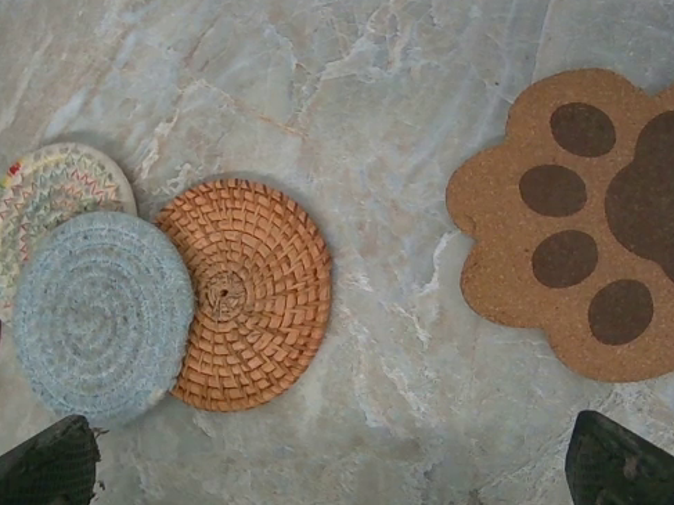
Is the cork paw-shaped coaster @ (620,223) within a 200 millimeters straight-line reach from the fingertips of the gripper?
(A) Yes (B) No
A
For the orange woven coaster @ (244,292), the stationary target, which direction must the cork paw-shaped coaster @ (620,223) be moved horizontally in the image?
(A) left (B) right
A
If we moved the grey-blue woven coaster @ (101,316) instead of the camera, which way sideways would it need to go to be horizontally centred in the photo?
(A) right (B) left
A
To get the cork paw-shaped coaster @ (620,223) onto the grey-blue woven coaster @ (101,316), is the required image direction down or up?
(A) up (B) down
B
